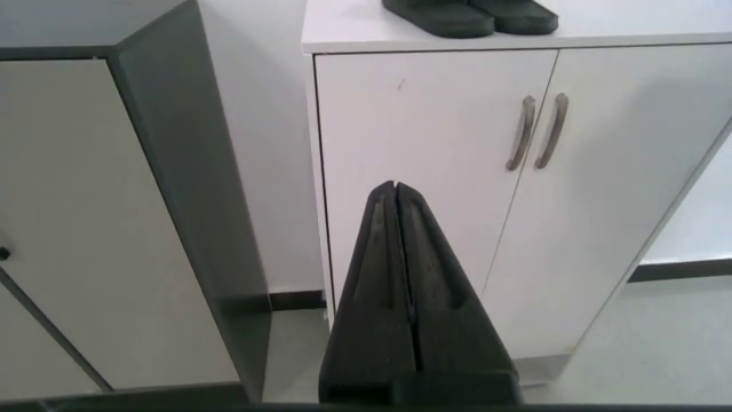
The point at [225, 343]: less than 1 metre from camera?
yes
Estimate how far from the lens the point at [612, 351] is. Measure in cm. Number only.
91.0
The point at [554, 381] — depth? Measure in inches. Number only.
33.6
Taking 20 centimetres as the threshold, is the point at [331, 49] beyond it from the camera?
yes
